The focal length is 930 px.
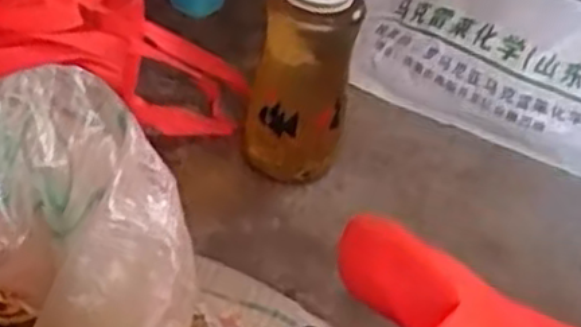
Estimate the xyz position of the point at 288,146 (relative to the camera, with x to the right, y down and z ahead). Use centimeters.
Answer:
(-0.2, -1.9, 101.2)

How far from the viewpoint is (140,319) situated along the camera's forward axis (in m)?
0.533

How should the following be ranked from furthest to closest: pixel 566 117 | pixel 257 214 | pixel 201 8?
pixel 201 8
pixel 566 117
pixel 257 214

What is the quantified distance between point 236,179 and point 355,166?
150mm

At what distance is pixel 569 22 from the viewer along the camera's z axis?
105.4 centimetres

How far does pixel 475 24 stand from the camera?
108.5 centimetres

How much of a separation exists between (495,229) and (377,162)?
5.94 inches

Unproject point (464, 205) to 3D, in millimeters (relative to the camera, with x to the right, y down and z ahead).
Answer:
(191, 46, 1042)

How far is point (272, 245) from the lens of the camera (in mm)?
940

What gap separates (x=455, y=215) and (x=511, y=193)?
0.227 ft

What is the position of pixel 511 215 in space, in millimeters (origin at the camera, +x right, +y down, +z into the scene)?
(240, 57, 1034)

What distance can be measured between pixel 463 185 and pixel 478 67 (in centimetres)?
13.8

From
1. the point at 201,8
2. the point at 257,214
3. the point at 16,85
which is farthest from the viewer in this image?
the point at 201,8

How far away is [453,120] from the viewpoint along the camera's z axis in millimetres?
1123

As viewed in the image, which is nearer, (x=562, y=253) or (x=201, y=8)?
(x=562, y=253)

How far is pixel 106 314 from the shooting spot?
21.23 inches

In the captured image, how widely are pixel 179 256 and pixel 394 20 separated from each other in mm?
686

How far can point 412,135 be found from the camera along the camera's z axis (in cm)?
109.2

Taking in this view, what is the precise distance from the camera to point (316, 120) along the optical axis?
0.983 m

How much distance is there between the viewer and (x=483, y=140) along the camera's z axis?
110.6 centimetres

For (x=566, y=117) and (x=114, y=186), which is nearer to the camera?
(x=114, y=186)

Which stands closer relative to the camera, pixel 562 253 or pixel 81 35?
pixel 81 35

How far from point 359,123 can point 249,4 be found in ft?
0.734
